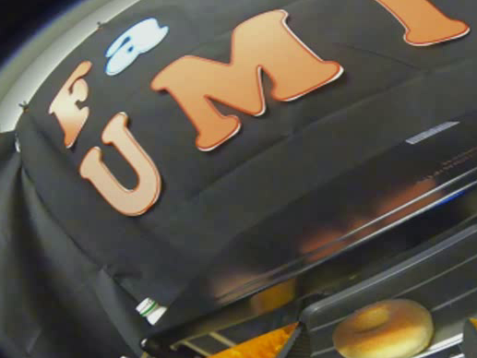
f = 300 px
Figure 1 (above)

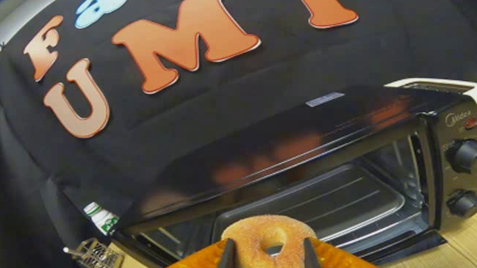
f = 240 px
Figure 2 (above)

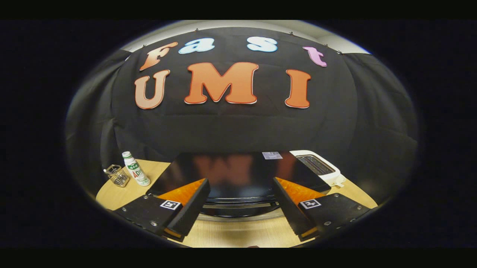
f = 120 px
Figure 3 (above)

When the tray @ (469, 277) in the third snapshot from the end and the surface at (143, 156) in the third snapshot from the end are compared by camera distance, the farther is the surface at (143, 156) in the third snapshot from the end.
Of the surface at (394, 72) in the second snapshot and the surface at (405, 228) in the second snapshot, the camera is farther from the surface at (394, 72) in the second snapshot.
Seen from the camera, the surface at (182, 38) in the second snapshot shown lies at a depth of 65.2cm.
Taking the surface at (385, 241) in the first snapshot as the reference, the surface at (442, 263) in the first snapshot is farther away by 9.3cm.
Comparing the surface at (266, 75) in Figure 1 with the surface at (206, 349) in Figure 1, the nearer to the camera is the surface at (206, 349) in Figure 1.
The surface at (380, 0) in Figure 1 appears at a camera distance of 51.3cm.
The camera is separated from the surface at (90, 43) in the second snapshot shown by 67.6cm.
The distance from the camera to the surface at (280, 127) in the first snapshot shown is 66.7cm.
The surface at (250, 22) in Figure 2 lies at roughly 62.2cm from the camera.
